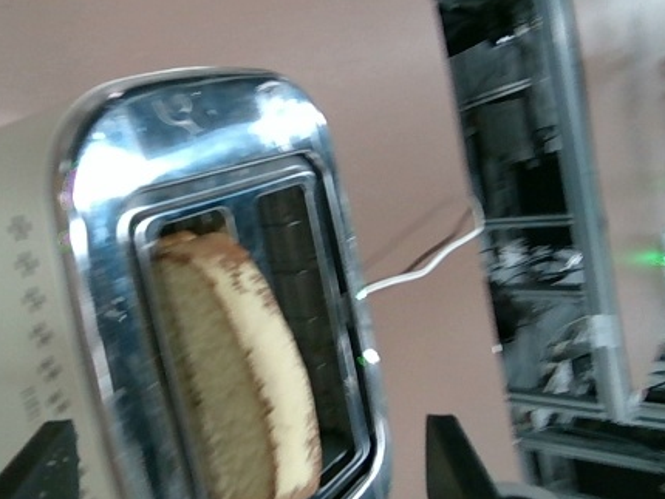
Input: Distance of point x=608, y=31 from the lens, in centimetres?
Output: ~149.2 centimetres
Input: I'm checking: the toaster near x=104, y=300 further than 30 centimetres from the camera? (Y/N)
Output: N
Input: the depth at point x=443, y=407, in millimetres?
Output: ~745 millimetres
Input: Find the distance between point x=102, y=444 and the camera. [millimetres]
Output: ~203 millimetres
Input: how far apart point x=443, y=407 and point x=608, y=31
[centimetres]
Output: ~118.2 centimetres
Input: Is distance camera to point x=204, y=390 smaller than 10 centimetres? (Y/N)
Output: N
